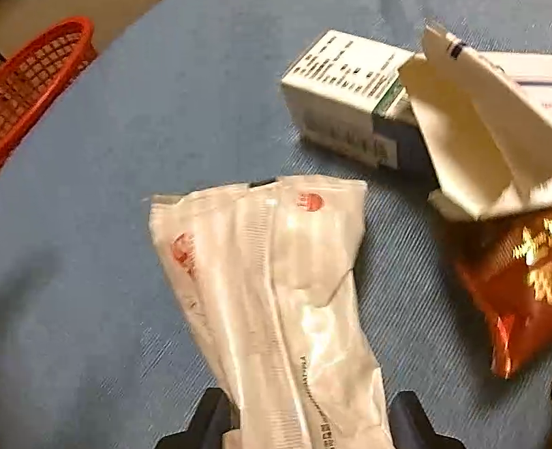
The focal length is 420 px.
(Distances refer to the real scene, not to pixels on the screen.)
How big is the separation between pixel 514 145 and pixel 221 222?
3.39 inches

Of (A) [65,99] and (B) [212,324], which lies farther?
(A) [65,99]

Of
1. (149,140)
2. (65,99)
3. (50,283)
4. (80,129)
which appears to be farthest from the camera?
(65,99)

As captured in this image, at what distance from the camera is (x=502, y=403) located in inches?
4.09

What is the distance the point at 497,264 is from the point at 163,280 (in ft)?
0.399

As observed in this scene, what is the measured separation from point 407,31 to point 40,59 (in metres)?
0.386

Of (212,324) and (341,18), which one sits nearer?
(212,324)

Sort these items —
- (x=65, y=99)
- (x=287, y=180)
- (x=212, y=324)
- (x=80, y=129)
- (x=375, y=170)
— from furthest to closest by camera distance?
1. (x=65, y=99)
2. (x=80, y=129)
3. (x=375, y=170)
4. (x=287, y=180)
5. (x=212, y=324)

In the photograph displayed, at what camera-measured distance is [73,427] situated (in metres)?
0.143

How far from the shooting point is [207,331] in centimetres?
11.4

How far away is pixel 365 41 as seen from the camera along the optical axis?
143 millimetres

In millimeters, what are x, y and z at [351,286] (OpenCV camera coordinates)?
(21, 17, 113)

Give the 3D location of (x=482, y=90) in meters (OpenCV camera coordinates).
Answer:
(0.049, -0.034, 0.089)

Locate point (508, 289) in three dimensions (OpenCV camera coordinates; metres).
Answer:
(0.060, 0.015, 0.095)

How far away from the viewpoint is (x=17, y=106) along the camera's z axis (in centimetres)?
40.2

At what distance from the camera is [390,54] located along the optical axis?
0.448ft

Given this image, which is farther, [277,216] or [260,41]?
[260,41]

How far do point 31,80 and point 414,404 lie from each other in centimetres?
48.5

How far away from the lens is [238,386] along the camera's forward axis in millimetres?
99

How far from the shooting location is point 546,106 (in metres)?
0.103

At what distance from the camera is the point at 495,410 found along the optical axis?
0.340 feet

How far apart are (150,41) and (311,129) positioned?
0.545 feet

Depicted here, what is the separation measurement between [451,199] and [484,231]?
0.051 feet
